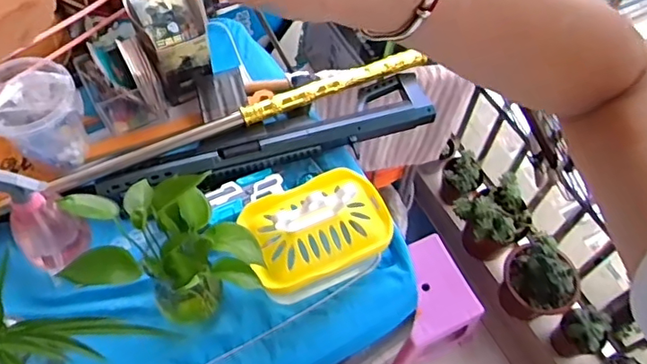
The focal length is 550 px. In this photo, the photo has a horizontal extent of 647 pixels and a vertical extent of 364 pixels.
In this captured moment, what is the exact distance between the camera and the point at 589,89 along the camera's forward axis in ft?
1.07

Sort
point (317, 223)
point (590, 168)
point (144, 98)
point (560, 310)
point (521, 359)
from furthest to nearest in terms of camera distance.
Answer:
1. point (521, 359)
2. point (560, 310)
3. point (144, 98)
4. point (317, 223)
5. point (590, 168)

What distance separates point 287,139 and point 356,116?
0.11 metres

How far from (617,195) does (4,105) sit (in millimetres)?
719

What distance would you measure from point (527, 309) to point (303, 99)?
2.904ft

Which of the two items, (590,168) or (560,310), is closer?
(590,168)

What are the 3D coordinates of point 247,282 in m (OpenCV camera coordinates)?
(-0.077, 0.102, 0.561)

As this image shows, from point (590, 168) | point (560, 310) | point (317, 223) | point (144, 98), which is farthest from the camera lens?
point (560, 310)

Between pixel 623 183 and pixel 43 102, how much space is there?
0.70m

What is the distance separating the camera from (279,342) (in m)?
0.69

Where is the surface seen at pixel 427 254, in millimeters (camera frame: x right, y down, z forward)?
(277, 193, 1483)

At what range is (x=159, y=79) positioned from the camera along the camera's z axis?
82.7 centimetres

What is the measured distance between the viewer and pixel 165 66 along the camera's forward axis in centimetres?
81.9

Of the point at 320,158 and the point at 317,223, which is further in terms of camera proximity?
the point at 320,158

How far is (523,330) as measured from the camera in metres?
1.52

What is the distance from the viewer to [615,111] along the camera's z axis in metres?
0.32

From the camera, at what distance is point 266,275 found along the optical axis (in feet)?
2.13

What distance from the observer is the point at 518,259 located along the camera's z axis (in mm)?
1378

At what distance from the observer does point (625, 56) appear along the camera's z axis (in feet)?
1.03

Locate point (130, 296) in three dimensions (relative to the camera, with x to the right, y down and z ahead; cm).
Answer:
(-25.4, 15.0, 72.8)

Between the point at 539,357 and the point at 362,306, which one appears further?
the point at 539,357

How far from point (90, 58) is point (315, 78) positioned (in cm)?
33.2

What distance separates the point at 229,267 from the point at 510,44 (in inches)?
14.27
